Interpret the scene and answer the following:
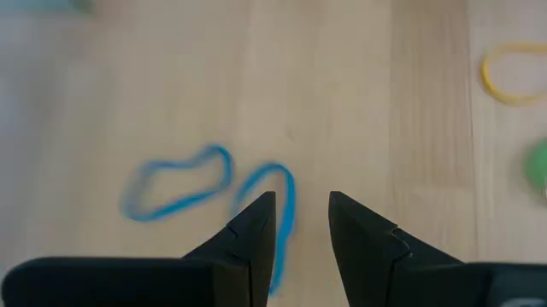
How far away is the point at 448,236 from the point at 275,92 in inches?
5.25

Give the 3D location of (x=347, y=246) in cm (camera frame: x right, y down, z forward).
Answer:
(2.2, 2.8, 8.4)

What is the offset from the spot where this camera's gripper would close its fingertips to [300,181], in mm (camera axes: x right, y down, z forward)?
(5, -4, 60)

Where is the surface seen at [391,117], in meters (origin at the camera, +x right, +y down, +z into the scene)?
(0.071, -0.024, 0.170)

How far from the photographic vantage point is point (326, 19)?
0.187 meters

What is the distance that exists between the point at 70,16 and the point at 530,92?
0.324 metres

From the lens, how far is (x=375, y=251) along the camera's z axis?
0.218 ft

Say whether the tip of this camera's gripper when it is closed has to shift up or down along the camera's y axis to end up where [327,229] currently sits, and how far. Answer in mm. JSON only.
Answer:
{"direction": "down", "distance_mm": 24}

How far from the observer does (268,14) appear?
193 mm

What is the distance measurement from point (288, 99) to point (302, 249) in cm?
9.4

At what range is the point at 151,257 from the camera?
0.579 feet

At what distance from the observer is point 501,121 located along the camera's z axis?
161 millimetres

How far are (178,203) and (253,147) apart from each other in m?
0.060

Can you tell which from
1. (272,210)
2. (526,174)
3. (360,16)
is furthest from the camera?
(360,16)

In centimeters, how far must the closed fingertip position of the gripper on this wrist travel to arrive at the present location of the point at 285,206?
6.0

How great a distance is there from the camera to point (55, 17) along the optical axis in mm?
216

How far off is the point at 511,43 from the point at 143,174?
247 millimetres

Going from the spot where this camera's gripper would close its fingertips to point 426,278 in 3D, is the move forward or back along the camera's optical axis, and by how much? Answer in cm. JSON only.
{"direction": "back", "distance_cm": 6.2}

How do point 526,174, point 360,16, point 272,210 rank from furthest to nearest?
point 360,16 → point 526,174 → point 272,210

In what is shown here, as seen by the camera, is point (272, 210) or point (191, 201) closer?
point (272, 210)

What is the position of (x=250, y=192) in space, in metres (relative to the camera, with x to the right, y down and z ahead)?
(-0.016, 0.022, 0.172)

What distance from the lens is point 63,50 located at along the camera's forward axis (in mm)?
210

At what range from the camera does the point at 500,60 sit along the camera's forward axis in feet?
0.549

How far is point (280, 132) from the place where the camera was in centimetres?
17.7

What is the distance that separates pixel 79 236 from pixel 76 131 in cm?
7.3

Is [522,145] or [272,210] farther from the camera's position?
[522,145]
